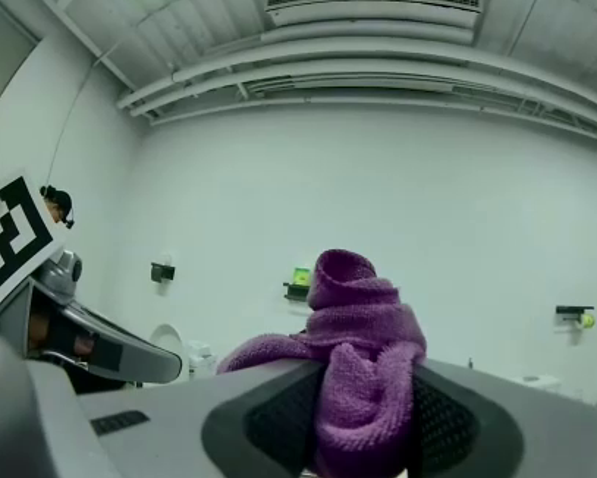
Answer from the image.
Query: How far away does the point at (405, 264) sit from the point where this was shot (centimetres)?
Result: about 115.2 cm
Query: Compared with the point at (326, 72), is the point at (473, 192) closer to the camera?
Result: yes
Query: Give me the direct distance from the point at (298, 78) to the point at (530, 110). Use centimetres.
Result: about 183.6 cm
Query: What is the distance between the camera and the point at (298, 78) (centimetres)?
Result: about 149.3 cm
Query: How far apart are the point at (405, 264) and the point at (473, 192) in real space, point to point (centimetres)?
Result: about 66.2 cm
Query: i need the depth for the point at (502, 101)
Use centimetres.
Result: about 106.7 cm
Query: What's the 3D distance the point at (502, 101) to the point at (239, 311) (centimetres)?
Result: about 245.6 cm
